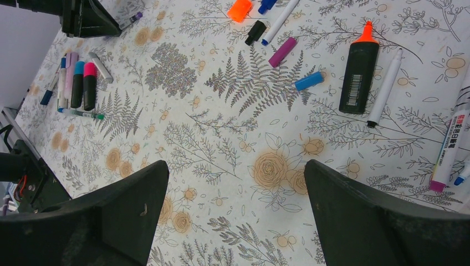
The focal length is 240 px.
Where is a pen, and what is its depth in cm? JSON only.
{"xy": [392, 72], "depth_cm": 23.5}
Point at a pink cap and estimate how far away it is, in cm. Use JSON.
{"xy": [289, 44], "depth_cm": 29.3}
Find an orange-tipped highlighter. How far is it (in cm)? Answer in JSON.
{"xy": [364, 46], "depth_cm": 24.2}
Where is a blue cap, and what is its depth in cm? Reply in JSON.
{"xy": [310, 80], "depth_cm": 27.1}
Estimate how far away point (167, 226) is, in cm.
32.9
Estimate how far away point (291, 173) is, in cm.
26.5
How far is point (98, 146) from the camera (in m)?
0.446
